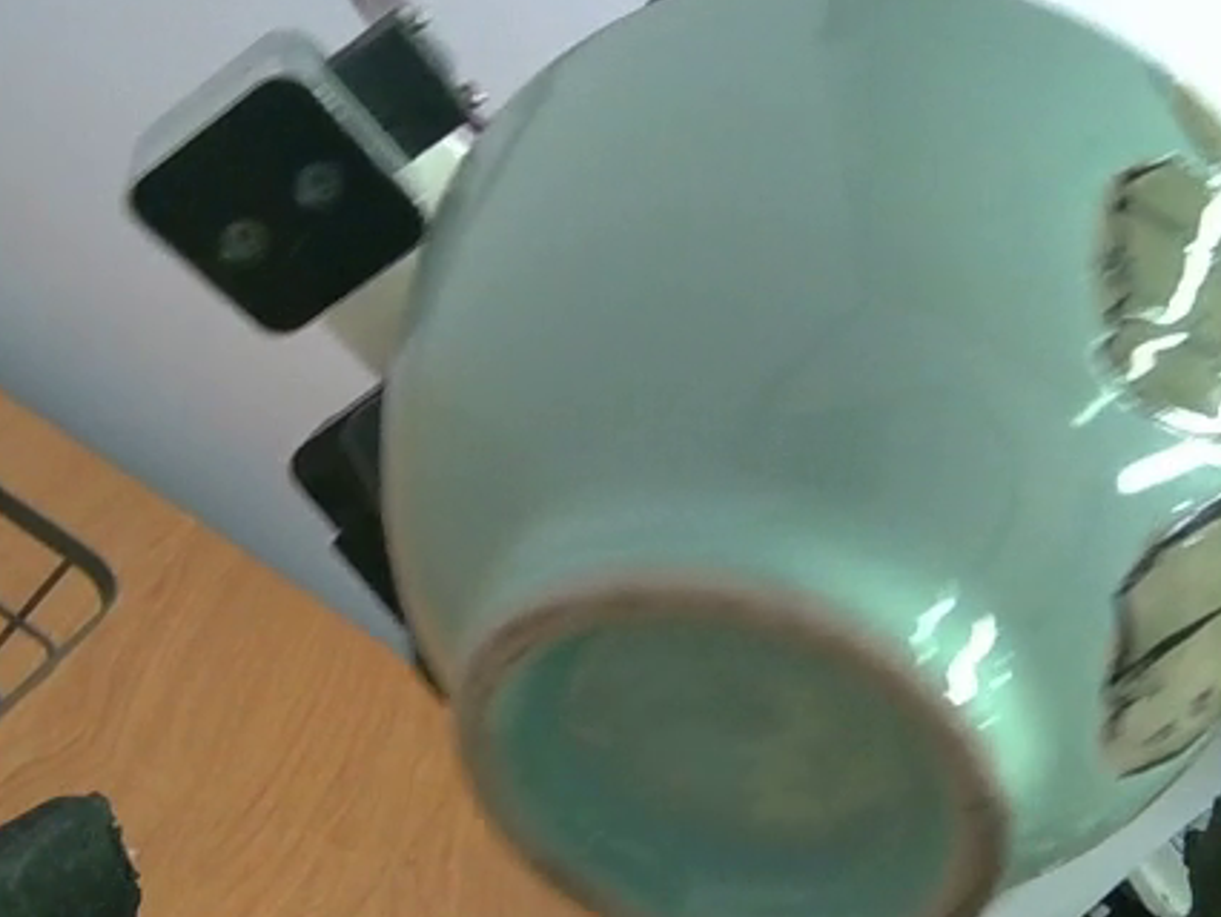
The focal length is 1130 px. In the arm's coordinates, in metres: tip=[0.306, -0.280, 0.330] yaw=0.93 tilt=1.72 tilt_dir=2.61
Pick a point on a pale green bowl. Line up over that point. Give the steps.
Pale green bowl: at (818, 425)
Where the gripper would land: (651, 866)
Error right in the image: about -0.009 m (measured in the arm's xy plane; from this camera angle, the point appears right of the landing spot)
Error up in the image: about 0.014 m
Image right, in the arm's axes = (cos(yaw), sin(yaw)) = (cos(0.93), sin(0.93)) = (0.598, 0.802)
Image up, in the arm's axes = (-sin(yaw), cos(yaw)) = (-0.802, 0.598)
Move = error right * image right + error up * image up = -0.009 * (0.598, 0.802) + 0.014 * (-0.802, 0.598) = (-0.017, 0.001) m
New position = tip + move = (0.306, -0.280) + (-0.017, 0.001) = (0.289, -0.279) m
Length of the move = sqrt((-0.017)^2 + 0.001^2) = 0.017 m
Lined up before moving (within 0.02 m)? 0.017 < 0.02, so yes
